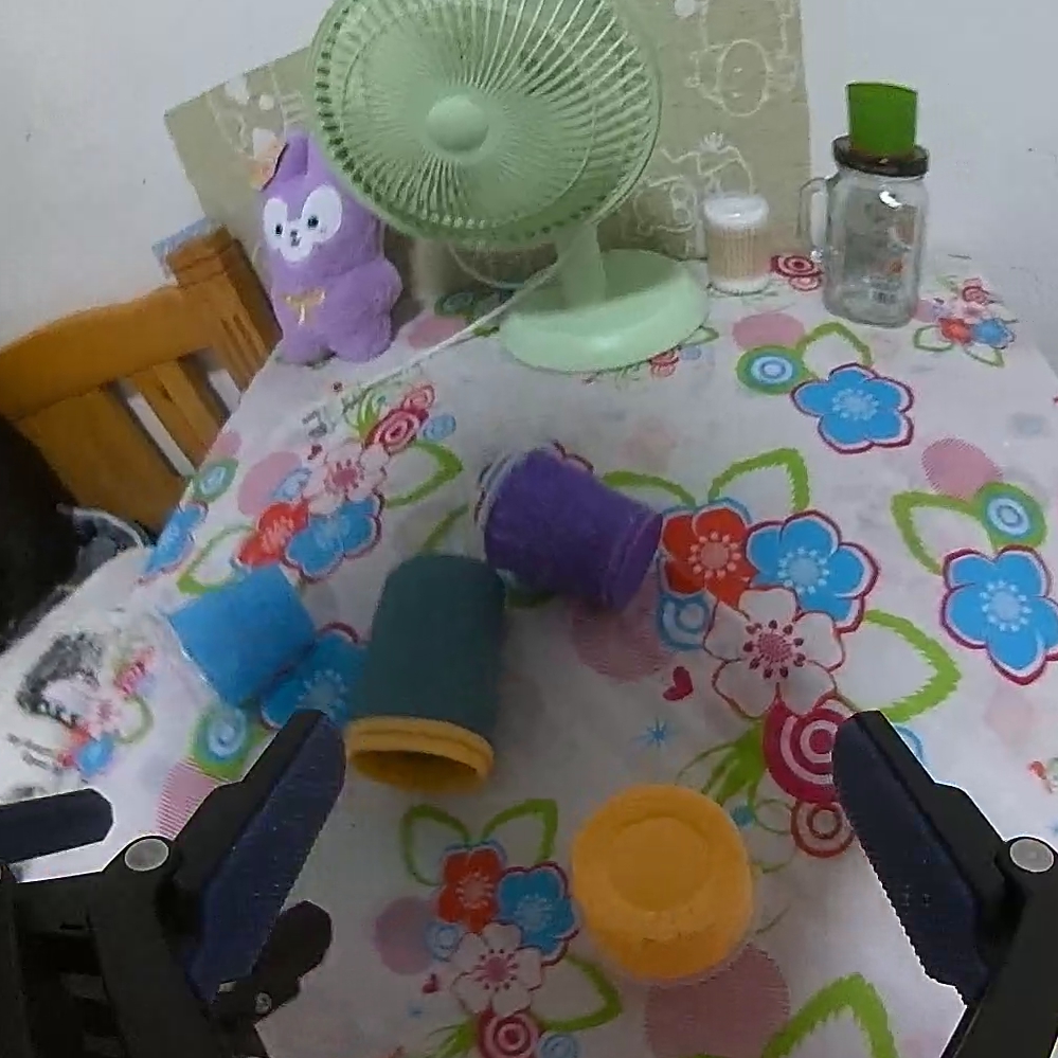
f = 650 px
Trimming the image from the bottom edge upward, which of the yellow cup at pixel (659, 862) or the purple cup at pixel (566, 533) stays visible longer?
the purple cup
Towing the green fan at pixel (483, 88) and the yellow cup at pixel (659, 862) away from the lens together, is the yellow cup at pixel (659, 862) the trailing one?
yes
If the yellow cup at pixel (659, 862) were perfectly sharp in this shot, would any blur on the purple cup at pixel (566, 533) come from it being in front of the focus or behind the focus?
behind the focus
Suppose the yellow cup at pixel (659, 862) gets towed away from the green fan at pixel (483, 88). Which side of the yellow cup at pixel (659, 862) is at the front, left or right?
right
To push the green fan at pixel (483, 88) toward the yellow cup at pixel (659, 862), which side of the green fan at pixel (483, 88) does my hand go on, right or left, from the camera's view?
left
